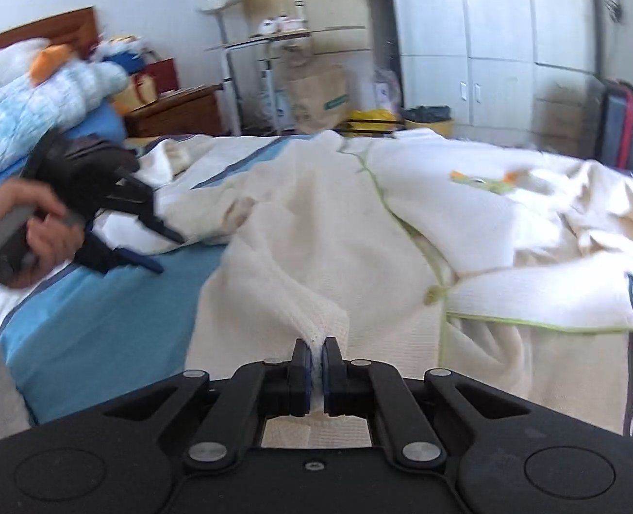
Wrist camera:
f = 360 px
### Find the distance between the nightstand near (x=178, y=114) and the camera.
Approximately 130.3cm.

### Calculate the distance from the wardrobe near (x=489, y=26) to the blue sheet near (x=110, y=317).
I get 189.2cm.

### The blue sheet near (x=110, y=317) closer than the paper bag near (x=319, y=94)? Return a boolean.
true

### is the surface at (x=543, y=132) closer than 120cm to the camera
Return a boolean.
false

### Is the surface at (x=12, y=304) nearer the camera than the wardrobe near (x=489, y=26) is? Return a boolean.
true

